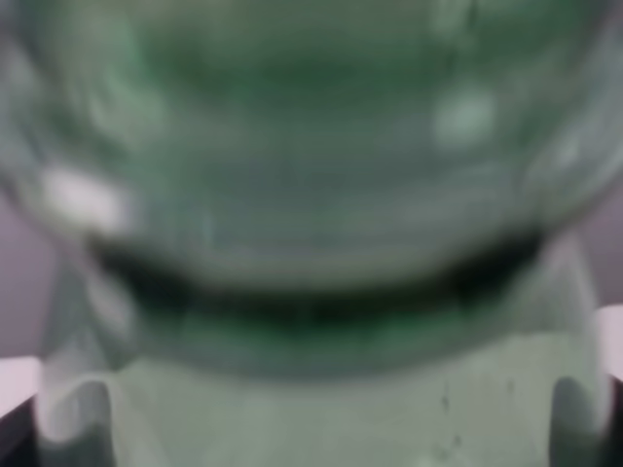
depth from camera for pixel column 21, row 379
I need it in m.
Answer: 0.272
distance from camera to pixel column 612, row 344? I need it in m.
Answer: 0.275
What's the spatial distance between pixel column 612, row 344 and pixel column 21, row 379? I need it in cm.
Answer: 27.3
